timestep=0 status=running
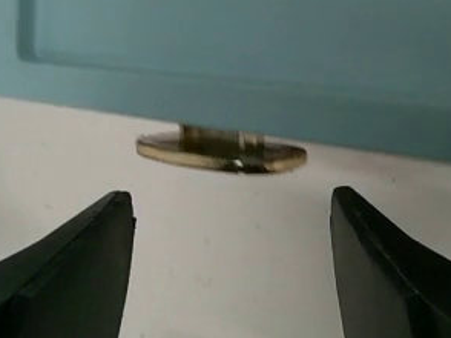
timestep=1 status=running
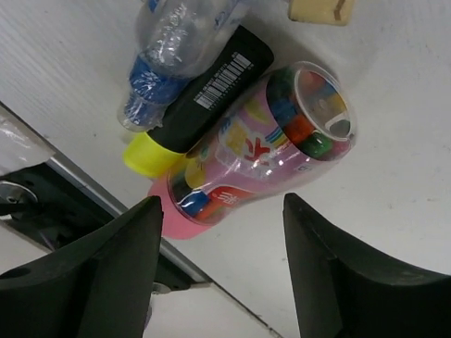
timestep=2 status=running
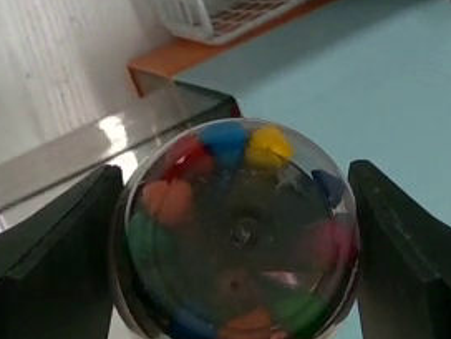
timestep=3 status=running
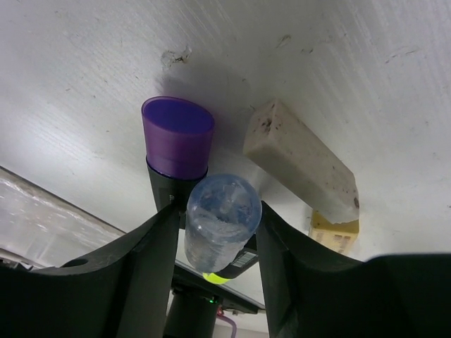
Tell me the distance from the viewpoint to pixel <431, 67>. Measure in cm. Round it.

Around 7 cm

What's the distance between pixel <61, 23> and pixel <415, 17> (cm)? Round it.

Around 10 cm

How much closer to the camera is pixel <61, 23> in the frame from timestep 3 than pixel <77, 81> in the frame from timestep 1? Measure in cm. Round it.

10 cm

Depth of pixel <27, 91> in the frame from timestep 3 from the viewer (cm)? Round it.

Around 12 cm

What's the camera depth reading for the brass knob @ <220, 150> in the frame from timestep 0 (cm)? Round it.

Around 13 cm

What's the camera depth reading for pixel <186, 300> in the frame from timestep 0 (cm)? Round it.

Around 30 cm

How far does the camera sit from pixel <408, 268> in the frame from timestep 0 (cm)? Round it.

Around 9 cm

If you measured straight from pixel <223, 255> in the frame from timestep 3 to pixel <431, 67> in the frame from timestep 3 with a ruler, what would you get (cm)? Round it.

Around 11 cm

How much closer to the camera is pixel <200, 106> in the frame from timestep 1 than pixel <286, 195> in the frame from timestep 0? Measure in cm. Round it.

9 cm

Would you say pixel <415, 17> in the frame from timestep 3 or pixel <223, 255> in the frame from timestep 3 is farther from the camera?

Pixel <223, 255> in the frame from timestep 3

